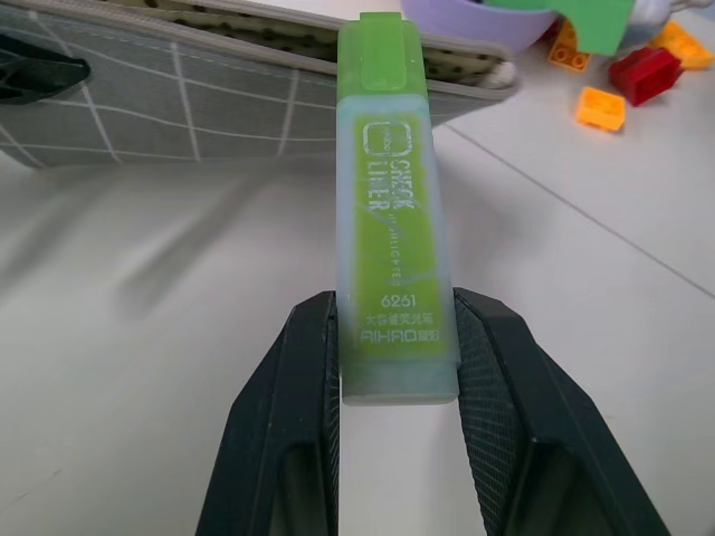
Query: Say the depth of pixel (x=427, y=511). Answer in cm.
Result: 15.3 cm
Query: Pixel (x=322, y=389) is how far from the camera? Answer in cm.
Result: 6.5 cm
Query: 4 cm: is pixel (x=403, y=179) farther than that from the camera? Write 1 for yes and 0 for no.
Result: 1
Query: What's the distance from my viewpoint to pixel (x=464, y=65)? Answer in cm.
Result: 15.9 cm
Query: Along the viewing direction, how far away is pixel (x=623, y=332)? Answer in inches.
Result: 8.7 in
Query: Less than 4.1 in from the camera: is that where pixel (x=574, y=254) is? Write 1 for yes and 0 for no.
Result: 0
